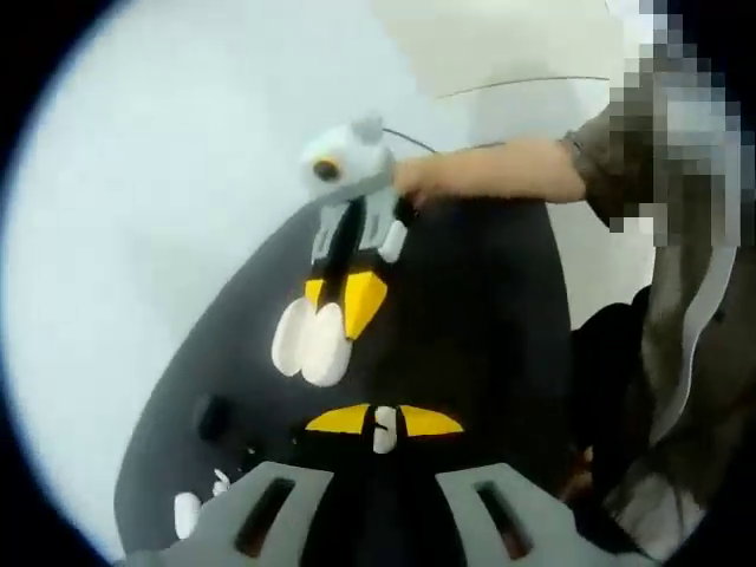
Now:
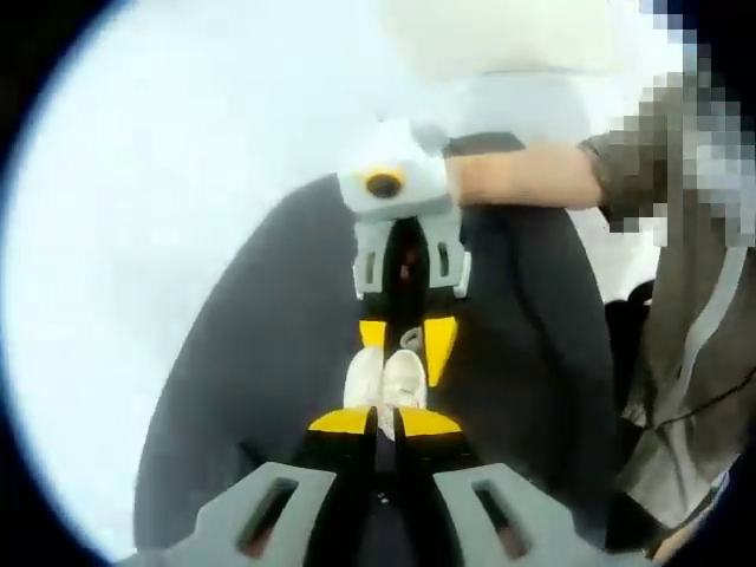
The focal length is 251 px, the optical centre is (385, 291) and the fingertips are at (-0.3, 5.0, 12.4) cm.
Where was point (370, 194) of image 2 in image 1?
[319, 179]
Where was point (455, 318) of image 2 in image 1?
[383, 280]
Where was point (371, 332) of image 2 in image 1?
[311, 289]
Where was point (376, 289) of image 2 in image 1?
[322, 256]
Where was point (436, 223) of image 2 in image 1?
[375, 200]
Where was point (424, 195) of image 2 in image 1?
[364, 176]
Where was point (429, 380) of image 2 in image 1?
[345, 329]
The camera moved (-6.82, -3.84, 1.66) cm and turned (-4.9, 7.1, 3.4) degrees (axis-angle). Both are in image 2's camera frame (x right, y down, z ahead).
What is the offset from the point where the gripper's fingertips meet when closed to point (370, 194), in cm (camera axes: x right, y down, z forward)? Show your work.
Match in image 1: (319, 179)
Lens distortion: too large to triangulate
Depth ≈ 15.5 cm
Right of the camera ≈ -1.0 cm
Down from the camera ≈ -6.3 cm
From the fingertips = (right, down, depth) − fingertips = (-1.0, -6.3, 15.5) − (-0.3, 5.0, 12.4) = (-0.7, -11.3, 3.1) cm
Between the fingers? no
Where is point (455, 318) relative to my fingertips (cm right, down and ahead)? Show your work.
Match in image 1: (383, 280)
Lens distortion: small
Without the rotation = (383, 280) rotated by (4.9, -7.1, -3.4) degrees = (350, 259)
Disparity in x = 350 − 455 = -105 px
Pixels from centre = 350 − 385 = -35 px
Depth = (focal length × move right − pixels from centre × move ahead) ÷ disparity = (251 × (-6.82) − (-35) × 1.66) ÷ (-105) = (-1711.82 − (-58.1)) ÷ (-105) = -1653.72 ÷ (-105) = 15.7 cm
Right of the camera = (x − centre x) × depth ÷ focal length = (455 − 385) × 15.7 ÷ 251 = 4.4 cm
Down from the camera = (y − centre y) × depth ÷ focal length = (318 − 291) × 15.7 ÷ 251 = 1.7 cm
From the fingertips = (right, down, depth) − fingertips = (4.4, 1.7, 15.7) − (-0.3, 5.0, 12.4) = (4.7, -3.3, 3.3) cm
Between the fingers? no
